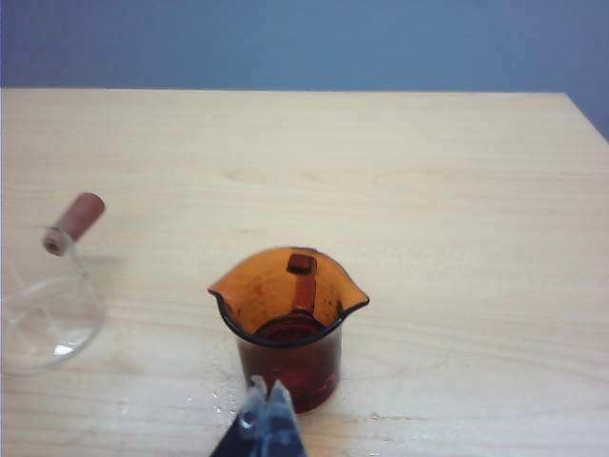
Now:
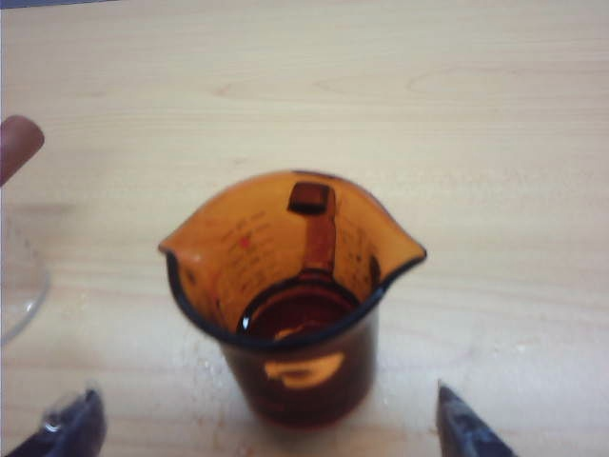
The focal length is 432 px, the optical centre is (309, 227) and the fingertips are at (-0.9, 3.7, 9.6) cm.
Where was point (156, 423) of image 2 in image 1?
[187, 409]
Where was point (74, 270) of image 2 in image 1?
[123, 306]
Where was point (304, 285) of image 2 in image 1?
[293, 320]
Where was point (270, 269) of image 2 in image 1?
[272, 308]
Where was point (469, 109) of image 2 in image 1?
[416, 202]
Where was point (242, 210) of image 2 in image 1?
[258, 269]
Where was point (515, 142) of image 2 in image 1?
[446, 228]
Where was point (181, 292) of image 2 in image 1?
[225, 314]
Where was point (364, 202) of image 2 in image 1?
[334, 267]
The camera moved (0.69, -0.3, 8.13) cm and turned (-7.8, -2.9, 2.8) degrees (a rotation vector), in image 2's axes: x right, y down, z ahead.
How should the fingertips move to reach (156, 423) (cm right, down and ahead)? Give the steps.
Same point in image 1: (187, 409)
Lens distortion: small
With the camera's turn undone = (187, 409) rotated by (7.8, 2.9, -2.8) degrees = (222, 346)
Shift in y = 346 − 423 = -77 px
Pixels from centre = 346 − 227 = 119 px
Depth = (focal length × move down − pixels from centre × move ahead) / shift = (432 × (-0.3) − 119 × 8.13) / (-77) = (-129.6 − 967.47) / (-77) = -1097.07 / (-77) = 14.2 cm
Right of the camera = (x − centre x) × depth / focal length = (156 − 309) × 14.2 / 432 = -5.0 cm
Down from the camera = (y − centre y) × depth / focal length = (423 − 227) × 14.2 / 432 = 6.4 cm
From the fingertips = (right, down, depth) − fingertips = (-5.0, 6.4, 14.2) − (-0.9, 3.7, 9.6) = (-4.1, 2.7, 4.6) cm
Between the fingers? no
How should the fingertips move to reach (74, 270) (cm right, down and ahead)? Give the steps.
Same point in image 1: (123, 306)
Lens distortion: small
With the camera's turn undone = (123, 306) rotated by (7.8, 2.9, -2.8) degrees = (154, 253)
Shift in x = 154 − 74 = 80 px
Pixels from centre = 154 − 309 = -155 px
Depth = (focal length × move right − pixels from centre × move ahead) / shift = (432 × 0.69 − (-155) × 8.13) / 80 = (298.08 − (-1260.15)) / 80 = 1558.23 / 80 = 19.5 cm
Right of the camera = (x − centre x) × depth / focal length = (74 − 309) × 19.5 / 432 = -10.6 cm
Down from the camera = (y − centre y) × depth / focal length = (270 − 227) × 19.5 / 432 = 1.9 cm
From the fingertips = (right, down, depth) − fingertips = (-10.6, 1.9, 19.5) − (-0.9, 3.7, 9.6) = (-9.7, -1.8, 9.9) cm
Between the fingers? no
